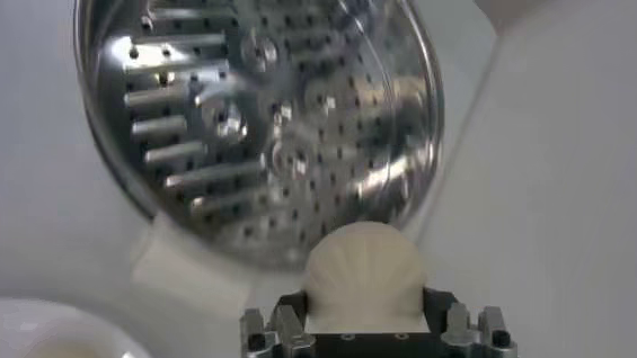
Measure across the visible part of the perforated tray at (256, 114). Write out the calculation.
True size ≈ 29.2 cm
Opposite edges: (93, 135), (442, 135)
Size in the image = 442 - 93 = 349 px
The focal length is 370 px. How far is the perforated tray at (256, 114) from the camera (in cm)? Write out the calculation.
Depth = focal length × true size / size in the image = 370 × 29.2 / 349 = 31.0 cm
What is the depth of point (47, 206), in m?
0.374
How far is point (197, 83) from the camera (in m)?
0.315
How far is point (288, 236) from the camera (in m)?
0.356
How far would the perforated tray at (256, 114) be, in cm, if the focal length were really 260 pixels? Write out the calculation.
Depth = focal length × true size / size in the image = 260 × 29.2 / 349 = 21.8 cm
